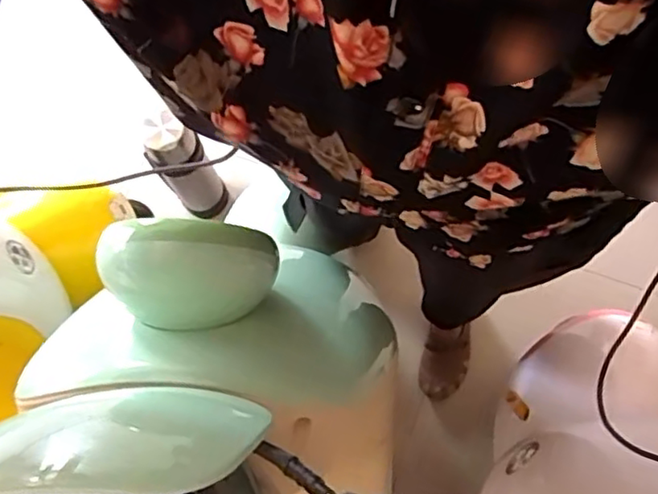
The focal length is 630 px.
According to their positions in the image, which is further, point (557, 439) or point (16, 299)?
point (16, 299)

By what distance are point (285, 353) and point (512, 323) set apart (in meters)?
0.938

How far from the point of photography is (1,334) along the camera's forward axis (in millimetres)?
815

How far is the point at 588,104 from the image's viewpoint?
24.4 cm

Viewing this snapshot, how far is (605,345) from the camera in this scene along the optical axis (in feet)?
3.354

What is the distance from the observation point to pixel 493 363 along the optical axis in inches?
52.58

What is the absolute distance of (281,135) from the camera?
320mm

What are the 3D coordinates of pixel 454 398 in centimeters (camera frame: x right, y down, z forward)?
(26.8, 32.3, 133.6)

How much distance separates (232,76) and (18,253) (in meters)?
0.690

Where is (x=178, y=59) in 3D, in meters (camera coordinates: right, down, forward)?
(-0.069, -0.087, 0.289)

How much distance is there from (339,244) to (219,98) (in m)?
0.786

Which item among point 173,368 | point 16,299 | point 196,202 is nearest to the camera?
point 173,368

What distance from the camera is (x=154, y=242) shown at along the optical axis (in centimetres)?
50.2

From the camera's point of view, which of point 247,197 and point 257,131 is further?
point 247,197

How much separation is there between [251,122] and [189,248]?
21.4 centimetres

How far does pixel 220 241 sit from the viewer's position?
0.516 m

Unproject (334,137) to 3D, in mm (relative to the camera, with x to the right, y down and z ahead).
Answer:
(3, -53, 304)

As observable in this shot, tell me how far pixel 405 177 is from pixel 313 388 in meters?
0.254

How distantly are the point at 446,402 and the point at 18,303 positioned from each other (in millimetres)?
855

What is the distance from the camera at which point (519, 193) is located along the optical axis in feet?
0.977

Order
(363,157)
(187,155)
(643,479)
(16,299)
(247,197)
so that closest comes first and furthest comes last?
(363,157), (643,479), (16,299), (247,197), (187,155)

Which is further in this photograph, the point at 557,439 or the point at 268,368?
the point at 557,439

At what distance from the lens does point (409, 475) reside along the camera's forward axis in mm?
1281
